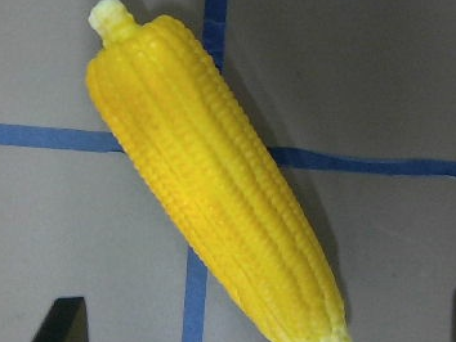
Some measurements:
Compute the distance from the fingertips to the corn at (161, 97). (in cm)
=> 9.2 cm
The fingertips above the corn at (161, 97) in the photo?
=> no
